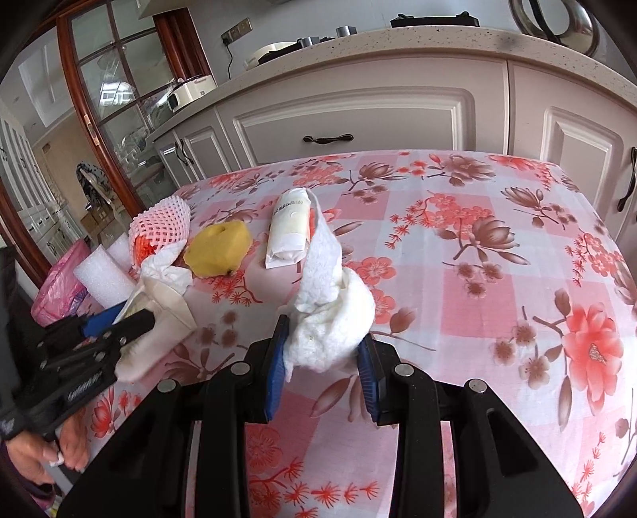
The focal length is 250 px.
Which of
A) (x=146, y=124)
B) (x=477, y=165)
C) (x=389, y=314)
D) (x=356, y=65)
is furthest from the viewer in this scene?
(x=146, y=124)

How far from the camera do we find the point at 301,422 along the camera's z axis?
0.119 m

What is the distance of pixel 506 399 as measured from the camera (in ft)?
0.302

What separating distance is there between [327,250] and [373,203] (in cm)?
15.7

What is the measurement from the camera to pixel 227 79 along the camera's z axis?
3.570ft

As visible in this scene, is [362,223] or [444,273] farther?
[362,223]

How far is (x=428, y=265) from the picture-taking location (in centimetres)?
17.5

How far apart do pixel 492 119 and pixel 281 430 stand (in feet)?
1.514

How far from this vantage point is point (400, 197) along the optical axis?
9.74 inches

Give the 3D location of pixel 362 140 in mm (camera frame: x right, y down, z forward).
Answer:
(82, -249, 449)

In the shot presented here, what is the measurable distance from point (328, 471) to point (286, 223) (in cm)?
19.2

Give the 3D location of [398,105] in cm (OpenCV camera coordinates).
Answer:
(13.5, -27.6, 35.2)

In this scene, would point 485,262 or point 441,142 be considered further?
point 441,142

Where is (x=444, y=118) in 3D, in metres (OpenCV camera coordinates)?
(0.206, -0.242, 0.320)

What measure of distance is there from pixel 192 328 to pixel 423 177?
294mm

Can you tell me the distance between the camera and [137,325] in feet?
0.407

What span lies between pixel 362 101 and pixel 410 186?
250mm

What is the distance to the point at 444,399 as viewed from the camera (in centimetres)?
6.4

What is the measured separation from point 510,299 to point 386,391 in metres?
0.129

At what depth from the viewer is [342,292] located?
0.106 meters

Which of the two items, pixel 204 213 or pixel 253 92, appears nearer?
pixel 204 213

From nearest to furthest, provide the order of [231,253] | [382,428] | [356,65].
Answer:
[382,428], [231,253], [356,65]

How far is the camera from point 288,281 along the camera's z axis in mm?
201
